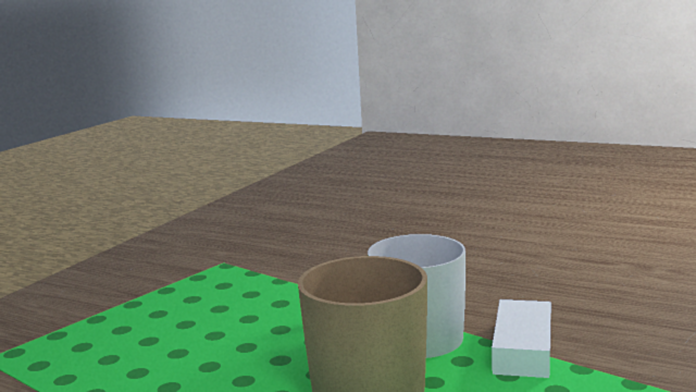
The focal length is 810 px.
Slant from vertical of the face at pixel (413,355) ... 3°
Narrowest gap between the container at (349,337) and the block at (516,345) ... 5.2cm
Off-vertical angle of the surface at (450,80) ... 0°
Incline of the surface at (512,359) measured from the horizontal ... 90°
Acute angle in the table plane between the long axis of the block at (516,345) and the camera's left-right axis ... 76°
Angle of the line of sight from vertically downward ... 74°
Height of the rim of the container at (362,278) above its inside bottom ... 8.6cm
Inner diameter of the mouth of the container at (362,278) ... 8.7cm
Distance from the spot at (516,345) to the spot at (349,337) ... 14.4cm
